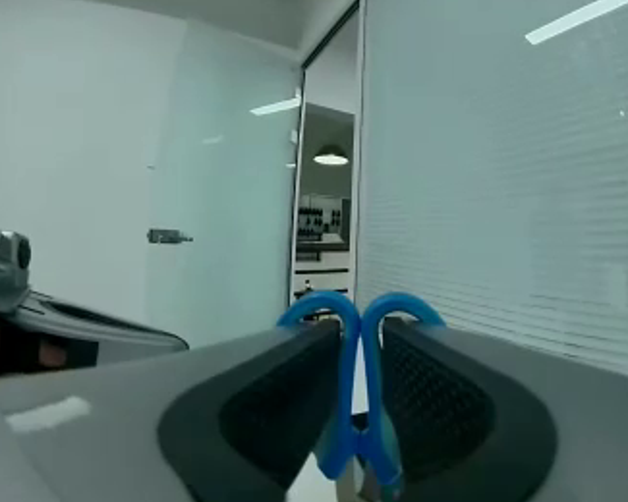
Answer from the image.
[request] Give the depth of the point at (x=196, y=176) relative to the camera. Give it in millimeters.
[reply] roughly 1839 mm
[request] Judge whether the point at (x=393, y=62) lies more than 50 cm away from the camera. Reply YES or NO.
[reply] YES
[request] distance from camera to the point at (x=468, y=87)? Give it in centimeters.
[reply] roughly 67.6 cm
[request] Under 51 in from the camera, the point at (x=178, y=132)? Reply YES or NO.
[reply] NO
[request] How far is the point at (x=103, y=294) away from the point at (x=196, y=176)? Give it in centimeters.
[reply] roughly 93.7 cm
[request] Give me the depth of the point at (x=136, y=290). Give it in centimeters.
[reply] roughly 177.0 cm
